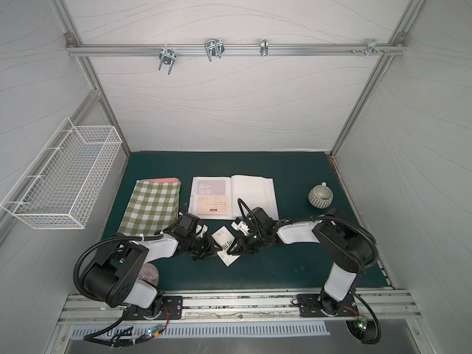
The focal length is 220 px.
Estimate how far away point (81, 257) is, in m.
0.429
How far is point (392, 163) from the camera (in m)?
0.843
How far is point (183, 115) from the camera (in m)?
1.085
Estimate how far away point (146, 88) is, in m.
0.961
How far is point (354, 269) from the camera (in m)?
0.476
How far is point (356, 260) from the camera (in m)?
0.475
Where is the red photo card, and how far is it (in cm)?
(204, 187), 106.6 cm
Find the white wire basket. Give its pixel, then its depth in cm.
(60, 189), 69.1 cm
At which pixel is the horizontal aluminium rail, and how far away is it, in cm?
(71, 50), 78.2 cm
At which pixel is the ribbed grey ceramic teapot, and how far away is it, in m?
(321, 196), 1.037 m
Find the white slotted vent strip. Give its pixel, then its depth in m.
(314, 328), 0.718 m
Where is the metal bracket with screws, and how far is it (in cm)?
(372, 46), 77.5 cm
